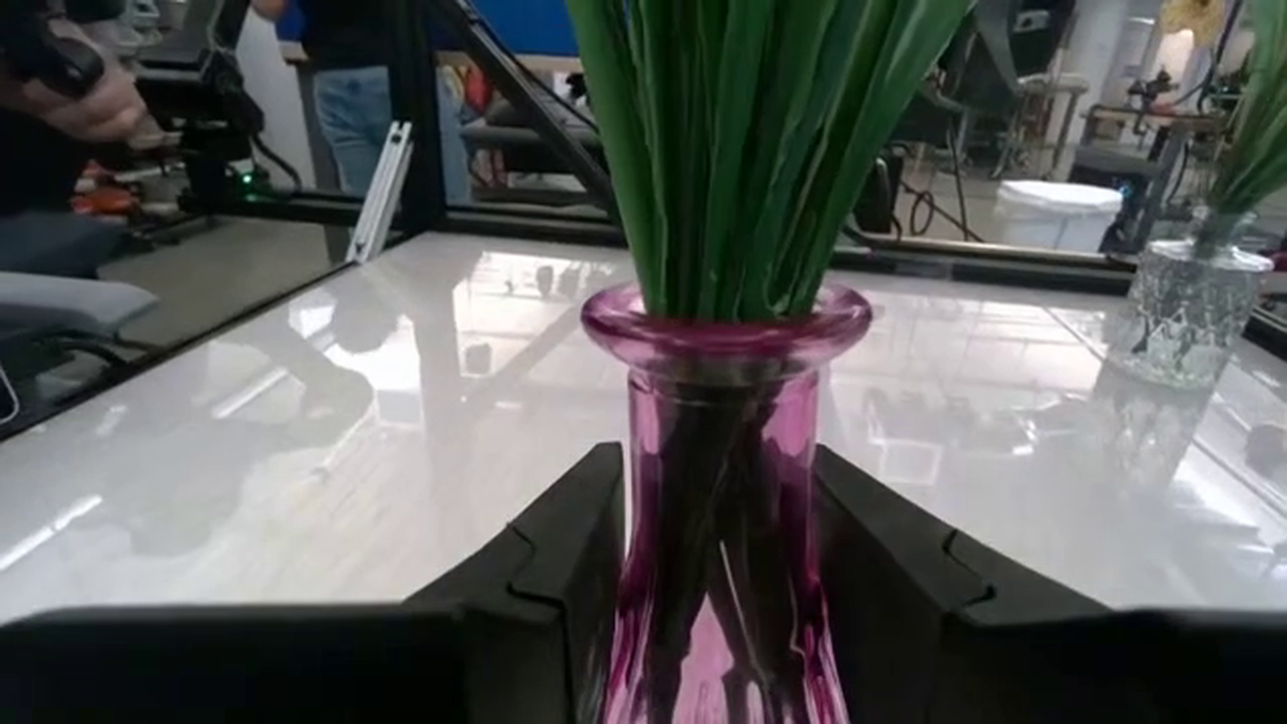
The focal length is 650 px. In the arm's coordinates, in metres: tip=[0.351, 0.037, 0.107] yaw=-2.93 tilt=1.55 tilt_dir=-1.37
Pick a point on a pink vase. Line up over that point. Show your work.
Pink vase: at (718, 501)
Going straight down, the gripper lands: below the image
Error right in the image ~ -0.002 m
Error up in the image ~ -0.024 m (as if seen from straight overhead; perspective puts the point's pixel above the landing spot)
Image right, in the arm's axes = (cos(yaw), sin(yaw)) = (cos(-2.93), sin(-2.93)) = (-0.978, -0.210)
Image up, in the arm's axes = (-sin(yaw), cos(yaw)) = (0.210, -0.978)
Move = error right * image right + error up * image up = -0.002 * (-0.978, -0.210) + (-0.024) * (0.210, -0.978) = (-0.003, 0.024) m
Target = tip + move = (0.351, 0.037) + (-0.003, 0.024) = (0.348, 0.061) m
Distance to move = sqrt((-0.003)**2 + 0.024**2) = 0.024 m
Lined up already (within 0.02 m)? 0.024 >= 0.02, so no
